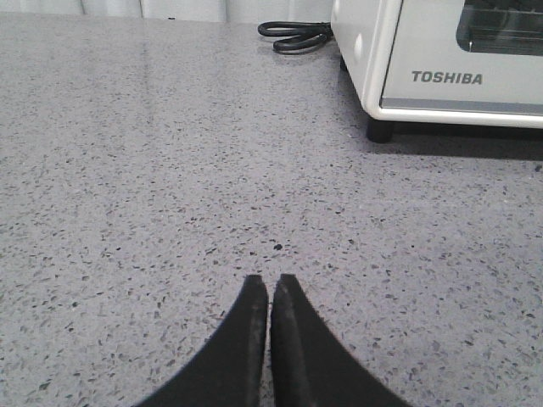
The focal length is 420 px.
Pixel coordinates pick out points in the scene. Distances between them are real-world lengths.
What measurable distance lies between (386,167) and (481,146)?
74 mm

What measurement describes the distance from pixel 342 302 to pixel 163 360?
0.072m

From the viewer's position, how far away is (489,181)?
24.7 centimetres

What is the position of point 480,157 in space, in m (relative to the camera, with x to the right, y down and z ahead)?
(0.133, -0.019, 0.270)

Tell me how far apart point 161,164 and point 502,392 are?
200 mm

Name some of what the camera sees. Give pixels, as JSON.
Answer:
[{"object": "black power cord", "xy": [295, 35]}]

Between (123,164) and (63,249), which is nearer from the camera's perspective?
(63,249)

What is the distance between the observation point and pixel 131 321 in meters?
0.161

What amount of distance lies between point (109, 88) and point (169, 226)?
19.4cm

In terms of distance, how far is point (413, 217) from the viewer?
217 mm

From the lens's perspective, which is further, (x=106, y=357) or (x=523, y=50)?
(x=523, y=50)

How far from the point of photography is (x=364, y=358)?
0.495 ft

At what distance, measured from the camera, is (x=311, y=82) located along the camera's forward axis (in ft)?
1.240

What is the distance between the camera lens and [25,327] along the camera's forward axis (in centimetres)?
15.8

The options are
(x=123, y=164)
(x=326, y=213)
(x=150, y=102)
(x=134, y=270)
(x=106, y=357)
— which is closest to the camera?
(x=106, y=357)

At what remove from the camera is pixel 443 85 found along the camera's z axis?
24.1cm

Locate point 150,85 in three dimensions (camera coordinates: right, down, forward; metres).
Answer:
(-0.104, -0.087, 0.360)

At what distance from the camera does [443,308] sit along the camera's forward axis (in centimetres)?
17.0
